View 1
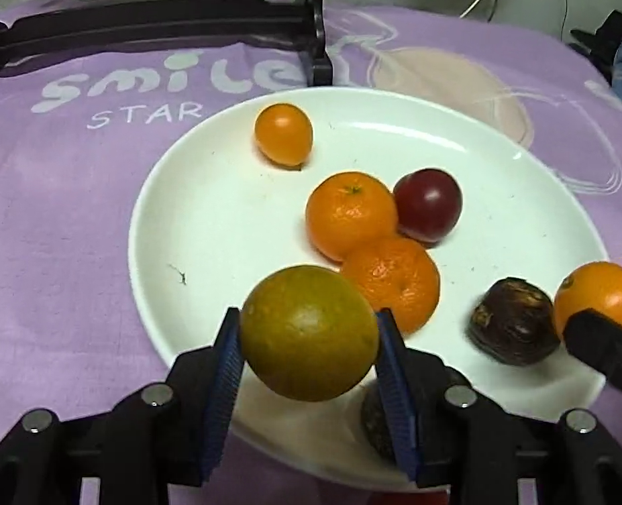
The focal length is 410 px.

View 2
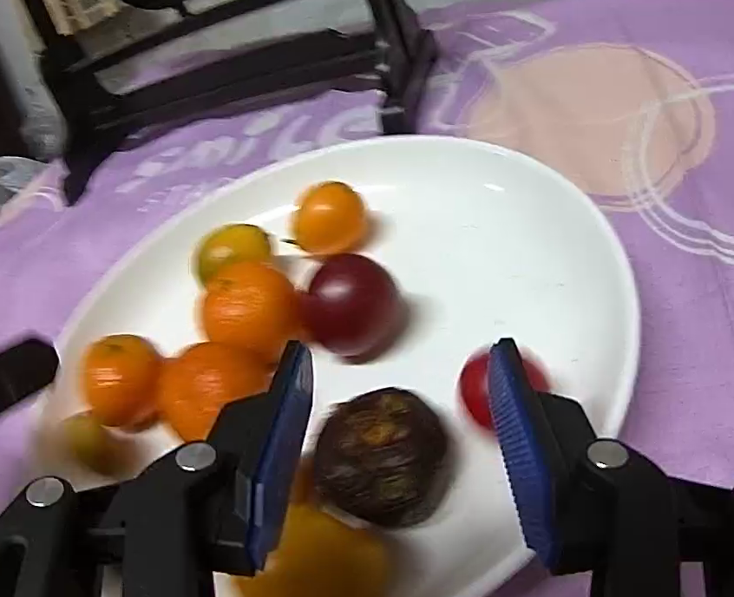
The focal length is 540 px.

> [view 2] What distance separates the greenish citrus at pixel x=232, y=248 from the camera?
239mm.
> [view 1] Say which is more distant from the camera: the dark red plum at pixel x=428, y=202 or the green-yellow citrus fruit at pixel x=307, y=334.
The dark red plum.
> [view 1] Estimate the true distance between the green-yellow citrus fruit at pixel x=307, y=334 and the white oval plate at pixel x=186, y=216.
131mm.
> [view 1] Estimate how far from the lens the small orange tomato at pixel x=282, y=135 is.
234mm.
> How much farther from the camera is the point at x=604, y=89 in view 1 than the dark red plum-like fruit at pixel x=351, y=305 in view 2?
220mm.
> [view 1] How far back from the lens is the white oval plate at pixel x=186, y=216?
204mm.
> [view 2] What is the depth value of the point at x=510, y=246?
221mm.
